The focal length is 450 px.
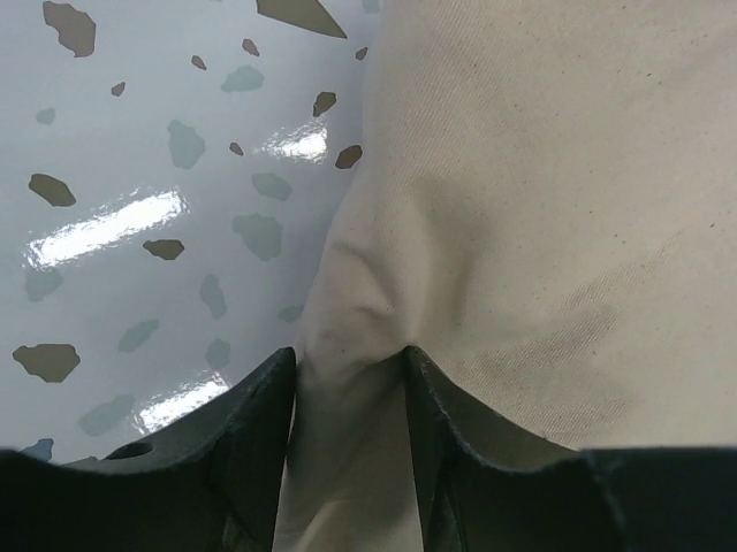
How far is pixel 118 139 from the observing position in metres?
0.145

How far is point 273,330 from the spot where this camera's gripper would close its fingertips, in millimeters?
36

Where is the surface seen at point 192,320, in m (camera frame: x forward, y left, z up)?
(0.161, 0.066, -0.015)

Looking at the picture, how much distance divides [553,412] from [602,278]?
5.1 cm

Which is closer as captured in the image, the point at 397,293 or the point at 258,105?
the point at 397,293

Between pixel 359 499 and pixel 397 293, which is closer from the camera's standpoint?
pixel 397 293

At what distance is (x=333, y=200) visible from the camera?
0.162 m

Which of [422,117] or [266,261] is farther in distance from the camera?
[266,261]

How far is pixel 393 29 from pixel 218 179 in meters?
0.074

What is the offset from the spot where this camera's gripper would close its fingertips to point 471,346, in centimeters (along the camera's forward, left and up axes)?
(0.3, -4.0, 0.2)

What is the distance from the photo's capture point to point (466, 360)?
0.152m

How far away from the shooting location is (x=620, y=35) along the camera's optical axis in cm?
13.6

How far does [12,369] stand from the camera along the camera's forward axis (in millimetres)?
151

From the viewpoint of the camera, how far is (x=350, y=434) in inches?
5.63

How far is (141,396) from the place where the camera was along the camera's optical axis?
16.2 centimetres

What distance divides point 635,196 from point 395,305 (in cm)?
9.1

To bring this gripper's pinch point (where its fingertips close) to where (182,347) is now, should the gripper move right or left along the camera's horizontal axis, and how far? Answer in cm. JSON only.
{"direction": "left", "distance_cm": 6.2}

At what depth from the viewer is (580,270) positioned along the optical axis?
0.494 ft

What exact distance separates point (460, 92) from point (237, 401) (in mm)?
100

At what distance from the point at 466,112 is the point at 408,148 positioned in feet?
0.067

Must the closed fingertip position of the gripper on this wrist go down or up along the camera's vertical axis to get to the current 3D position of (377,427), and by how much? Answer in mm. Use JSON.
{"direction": "down", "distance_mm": 25}

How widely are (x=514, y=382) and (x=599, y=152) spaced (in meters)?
0.082

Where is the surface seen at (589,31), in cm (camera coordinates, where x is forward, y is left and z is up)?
(13.3, -6.4, 7.4)

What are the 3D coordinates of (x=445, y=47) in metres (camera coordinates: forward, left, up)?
(0.123, -0.019, 0.064)

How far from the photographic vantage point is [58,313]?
5.95 inches
